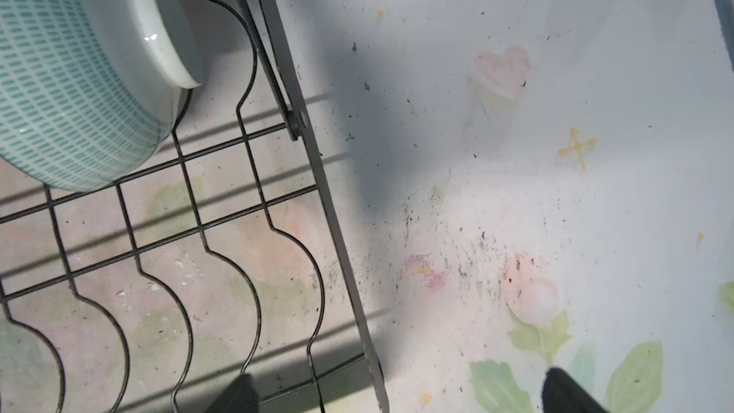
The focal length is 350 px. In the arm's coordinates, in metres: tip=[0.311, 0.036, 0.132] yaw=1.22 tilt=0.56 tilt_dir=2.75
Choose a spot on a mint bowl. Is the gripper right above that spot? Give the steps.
Mint bowl: pixel (22, 40)
Spot straight below the gripper: (389, 295)
Error right in the image ≈ -0.124 m
Error up in the image ≈ 0.096 m
Image right, in the arm's axes = (cos(yaw), sin(yaw)) = (cos(1.22), sin(1.22)) = (0.344, 0.939)
Image up, in the arm's axes = (-sin(yaw), cos(yaw)) = (-0.939, 0.344)
Move = error right * image right + error up * image up = -0.124 * (0.344, 0.939) + 0.096 * (-0.939, 0.344) = (-0.133, -0.083) m
New position = tip + move = (0.311, 0.036) + (-0.133, -0.083) = (0.178, -0.047) m
Length of the move = sqrt((-0.133)^2 + (-0.083)^2) = 0.157 m
Lined up (within 0.02 m)? 0.157 >= 0.02, so no
